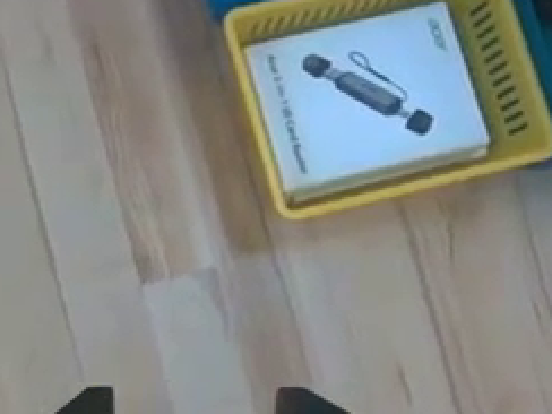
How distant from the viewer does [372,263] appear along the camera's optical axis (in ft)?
1.44

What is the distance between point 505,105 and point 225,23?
0.16 m

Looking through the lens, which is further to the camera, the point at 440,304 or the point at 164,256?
the point at 440,304

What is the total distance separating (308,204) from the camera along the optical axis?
397 mm

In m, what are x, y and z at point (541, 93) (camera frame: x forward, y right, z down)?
(0.421, 0.133, -0.056)

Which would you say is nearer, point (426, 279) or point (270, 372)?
point (270, 372)

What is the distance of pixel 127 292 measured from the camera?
0.40 m

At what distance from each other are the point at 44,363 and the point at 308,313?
0.15 metres

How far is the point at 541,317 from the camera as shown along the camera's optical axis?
1.501ft

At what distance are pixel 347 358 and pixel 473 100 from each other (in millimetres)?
156

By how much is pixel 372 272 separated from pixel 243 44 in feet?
0.48

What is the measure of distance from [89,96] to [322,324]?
18.8 cm

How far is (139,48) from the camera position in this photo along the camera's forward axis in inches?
17.16

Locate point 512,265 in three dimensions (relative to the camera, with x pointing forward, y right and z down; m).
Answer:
(0.461, 0.134, 0.036)

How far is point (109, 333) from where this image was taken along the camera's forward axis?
15.49 inches

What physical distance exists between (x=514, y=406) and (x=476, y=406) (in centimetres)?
2.3

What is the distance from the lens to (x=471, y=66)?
17.61 inches

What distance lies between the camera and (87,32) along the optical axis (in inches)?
16.95

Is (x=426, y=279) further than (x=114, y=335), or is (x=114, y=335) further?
(x=426, y=279)

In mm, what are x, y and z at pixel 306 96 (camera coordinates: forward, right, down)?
(415, 14, -59)

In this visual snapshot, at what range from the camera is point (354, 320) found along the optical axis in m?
0.43
